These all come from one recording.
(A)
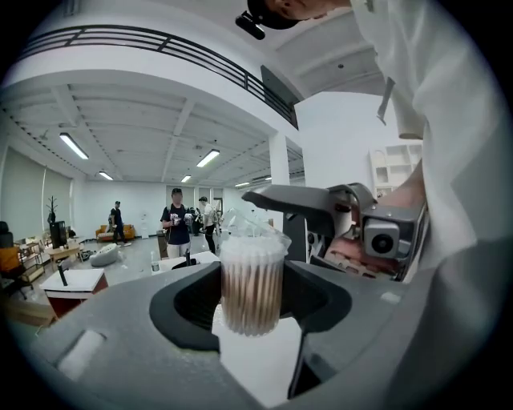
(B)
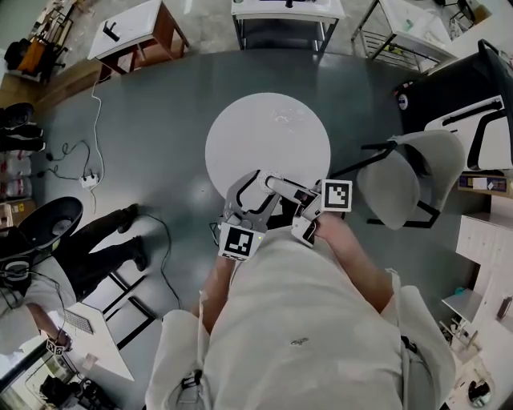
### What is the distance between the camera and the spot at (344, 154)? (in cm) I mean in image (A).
200cm

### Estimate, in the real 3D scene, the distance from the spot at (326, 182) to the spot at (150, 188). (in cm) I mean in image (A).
666cm

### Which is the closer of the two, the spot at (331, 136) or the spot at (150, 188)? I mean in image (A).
the spot at (331, 136)

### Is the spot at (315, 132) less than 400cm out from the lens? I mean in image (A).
yes

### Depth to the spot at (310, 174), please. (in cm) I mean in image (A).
258cm

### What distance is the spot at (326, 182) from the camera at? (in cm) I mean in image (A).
233cm

